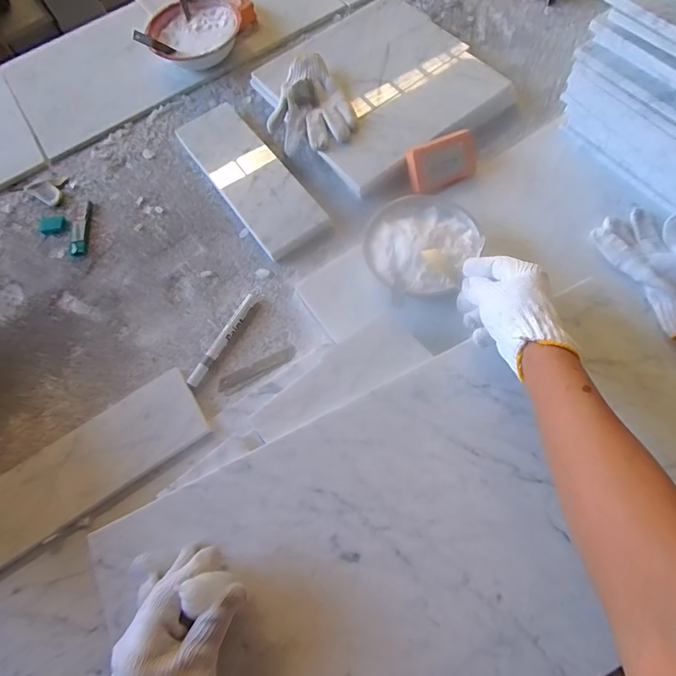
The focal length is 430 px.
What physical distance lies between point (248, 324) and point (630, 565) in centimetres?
46.3

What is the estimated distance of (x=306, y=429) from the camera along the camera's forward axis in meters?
0.448

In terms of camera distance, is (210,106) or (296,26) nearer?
(210,106)

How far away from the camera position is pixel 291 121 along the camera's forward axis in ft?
2.109

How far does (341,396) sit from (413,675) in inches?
9.99

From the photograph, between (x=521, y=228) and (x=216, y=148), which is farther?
(x=216, y=148)

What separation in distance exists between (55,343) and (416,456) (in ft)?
1.690

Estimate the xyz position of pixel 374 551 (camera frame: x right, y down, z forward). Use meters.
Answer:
(0.034, 0.201, 0.402)

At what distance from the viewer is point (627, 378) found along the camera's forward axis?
43.9 centimetres

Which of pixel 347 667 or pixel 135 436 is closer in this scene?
pixel 347 667

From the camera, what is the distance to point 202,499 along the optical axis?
0.428 meters

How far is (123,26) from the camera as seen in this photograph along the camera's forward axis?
80.1cm

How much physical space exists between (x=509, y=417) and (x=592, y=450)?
0.120 meters

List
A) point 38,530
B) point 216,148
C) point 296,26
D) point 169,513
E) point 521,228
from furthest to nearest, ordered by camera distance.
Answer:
point 296,26
point 216,148
point 521,228
point 38,530
point 169,513

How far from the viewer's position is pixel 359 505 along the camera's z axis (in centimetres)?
41.8

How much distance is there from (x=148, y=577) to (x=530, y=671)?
13.55 inches

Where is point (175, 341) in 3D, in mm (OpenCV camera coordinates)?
(-222, 5, 583)

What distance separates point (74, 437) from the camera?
531 mm

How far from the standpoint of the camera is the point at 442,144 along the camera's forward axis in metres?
0.591

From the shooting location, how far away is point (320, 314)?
22.45 inches

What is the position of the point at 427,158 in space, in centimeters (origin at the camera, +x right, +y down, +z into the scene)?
(12.6, -25.2, 59.8)

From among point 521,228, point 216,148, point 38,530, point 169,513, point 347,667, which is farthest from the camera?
point 216,148

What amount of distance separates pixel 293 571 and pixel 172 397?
0.827 ft
